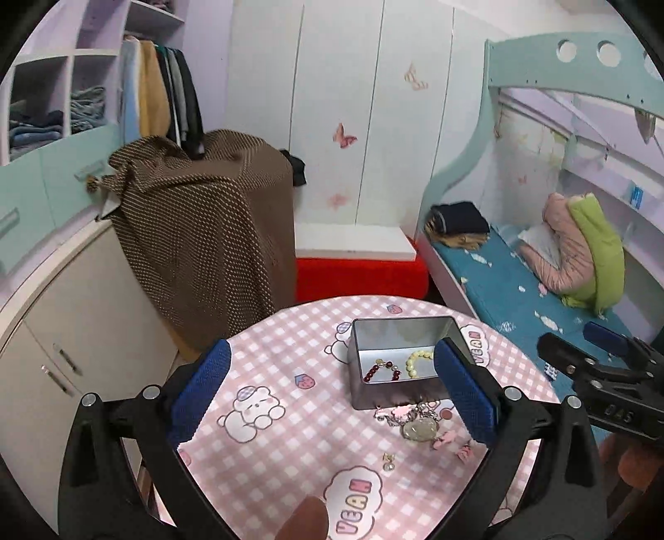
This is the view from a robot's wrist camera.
Q: Based on this photo, what's the distance between point (462, 374) and point (357, 202) (centimetres)?
A: 136.3
Q: Is point (152, 364) farther from the camera than point (462, 374)?
A: yes
Q: I'm trying to figure out if point (271, 110) or point (357, 202) is closer to the camera. Which?
A: point (271, 110)
